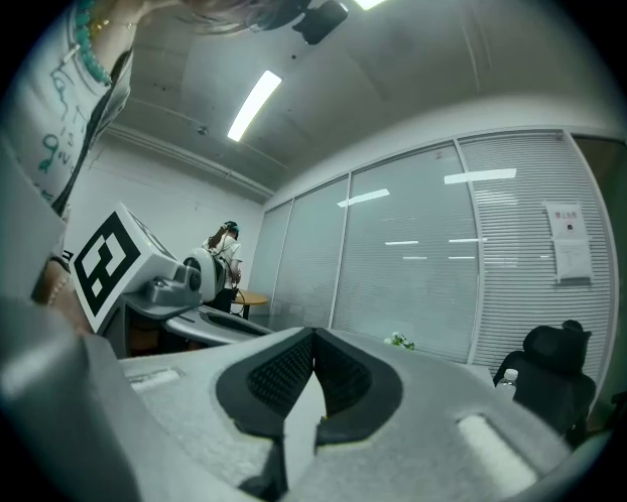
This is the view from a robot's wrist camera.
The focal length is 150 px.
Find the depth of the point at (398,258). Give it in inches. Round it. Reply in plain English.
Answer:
The camera sees the point at (398,258) at a depth of 43 inches.
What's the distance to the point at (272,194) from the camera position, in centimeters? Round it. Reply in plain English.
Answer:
From where the picture was taken, the point at (272,194) is about 321 centimeters away.
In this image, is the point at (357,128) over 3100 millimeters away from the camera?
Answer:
no
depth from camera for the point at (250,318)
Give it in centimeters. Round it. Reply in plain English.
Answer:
The range from the camera to the point at (250,318) is 263 centimeters.
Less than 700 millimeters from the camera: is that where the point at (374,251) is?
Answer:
no
